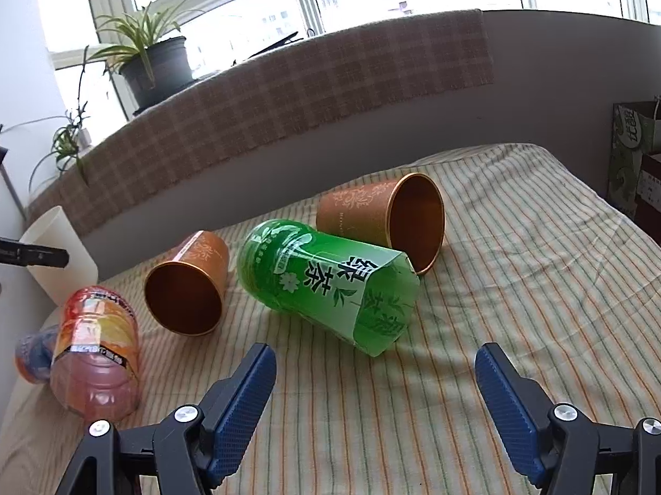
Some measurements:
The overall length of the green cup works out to 124mm.
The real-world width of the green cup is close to 53mm.
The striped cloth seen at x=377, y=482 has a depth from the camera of 135mm.
